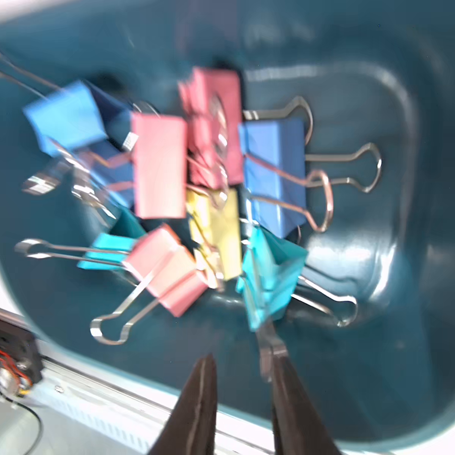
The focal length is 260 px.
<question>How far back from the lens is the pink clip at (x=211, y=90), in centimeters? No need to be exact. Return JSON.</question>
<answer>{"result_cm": 13}</answer>
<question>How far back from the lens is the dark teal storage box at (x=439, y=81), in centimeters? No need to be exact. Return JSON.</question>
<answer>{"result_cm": 10}</answer>
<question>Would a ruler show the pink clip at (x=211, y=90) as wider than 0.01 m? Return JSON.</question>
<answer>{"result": true}</answer>
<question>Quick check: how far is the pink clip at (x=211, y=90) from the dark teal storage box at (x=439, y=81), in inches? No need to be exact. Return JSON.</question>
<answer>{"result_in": 4}</answer>
